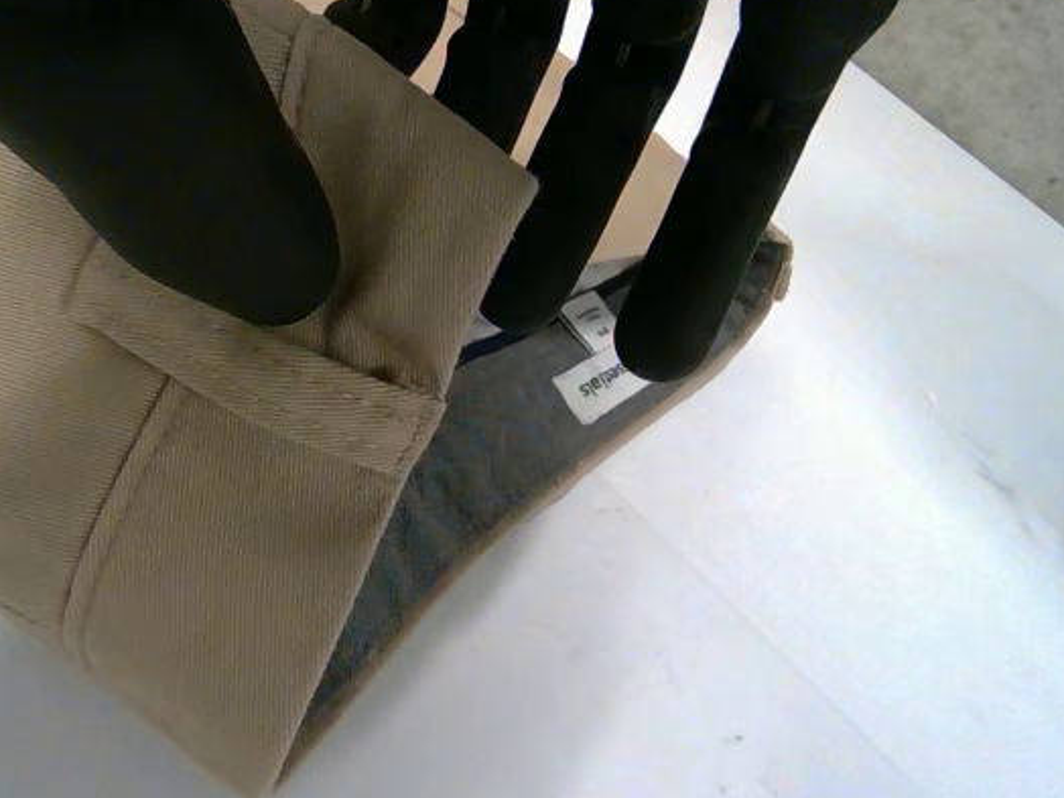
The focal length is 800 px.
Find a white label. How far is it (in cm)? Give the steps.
Position in the image: (597, 384)
Endpoints: (585, 360), (616, 407)
Span in pixels = sqrt((616 - 585)^2 + (407 - 360)^2) = 56 px
Actual span ≈ 1.8 cm
Distance = focal length * actual span / span in pixels = 800 * 1.8 / 56 = 25.7 cm
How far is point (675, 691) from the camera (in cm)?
19.4
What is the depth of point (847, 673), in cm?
21.6
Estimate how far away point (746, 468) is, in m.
0.253
